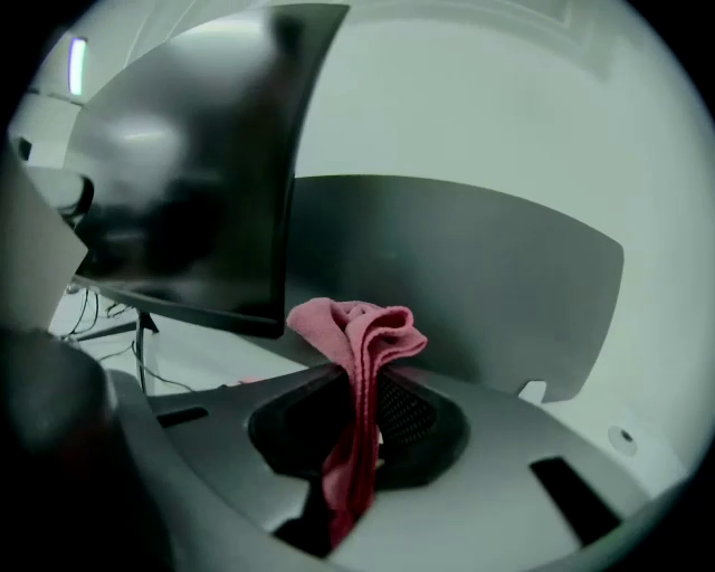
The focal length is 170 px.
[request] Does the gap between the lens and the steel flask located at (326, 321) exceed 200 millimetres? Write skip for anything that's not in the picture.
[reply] skip
